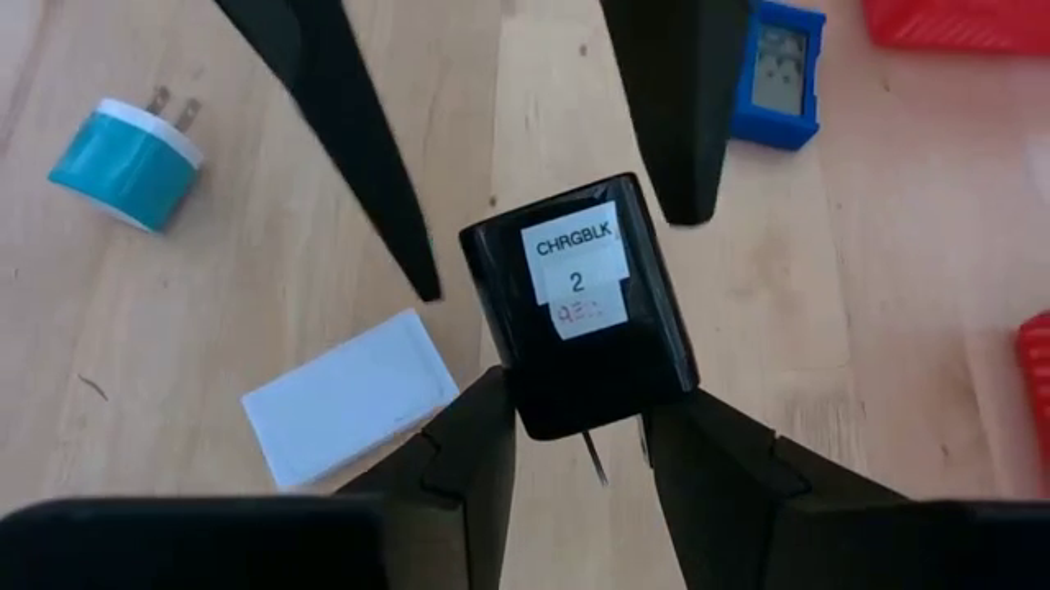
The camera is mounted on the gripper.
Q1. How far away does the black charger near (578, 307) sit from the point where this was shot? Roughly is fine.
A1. It's roughly 9 cm from the lens.

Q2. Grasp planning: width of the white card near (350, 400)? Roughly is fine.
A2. Best guess: 3 cm.

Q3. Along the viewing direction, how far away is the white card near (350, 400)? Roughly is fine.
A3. Close to 17 cm.

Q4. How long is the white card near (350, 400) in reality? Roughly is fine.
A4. Around 6 cm, longest side.

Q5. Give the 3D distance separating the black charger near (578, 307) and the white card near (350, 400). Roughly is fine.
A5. Estimated: 11 cm.

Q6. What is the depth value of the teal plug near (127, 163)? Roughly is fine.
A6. I'd say 18 cm.

